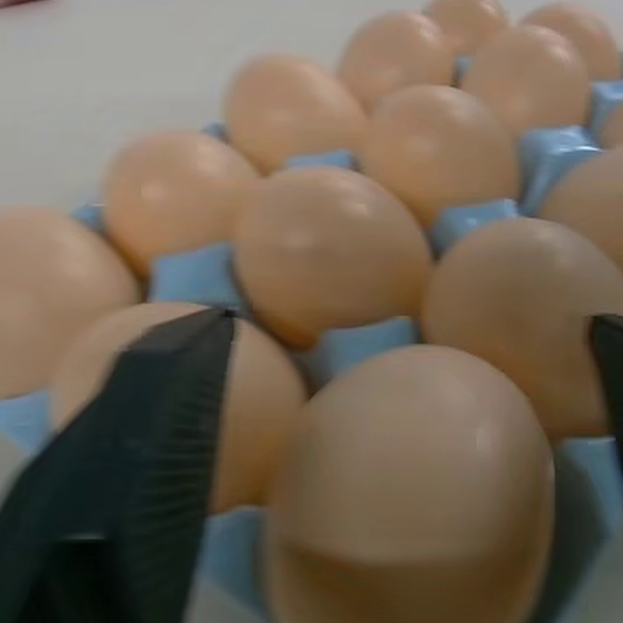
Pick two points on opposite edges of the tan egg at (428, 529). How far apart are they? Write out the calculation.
Actual size: about 3.8 cm
Endpoints: (282, 471), (541, 575)
Apparent size = sqrt((541 - 282)^2 + (575 - 471)^2) = 279 px
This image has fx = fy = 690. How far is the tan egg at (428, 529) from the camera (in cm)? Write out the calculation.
Depth = focal length * actual size / apparent size = 690 * 3.8 / 279 = 9.4 cm
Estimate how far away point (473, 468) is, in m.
0.09
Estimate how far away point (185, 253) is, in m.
0.16
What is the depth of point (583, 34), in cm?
23.2
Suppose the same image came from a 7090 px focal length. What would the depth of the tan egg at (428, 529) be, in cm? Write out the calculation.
Depth = focal length * actual size / apparent size = 7090 * 3.8 / 279 = 96.6 cm
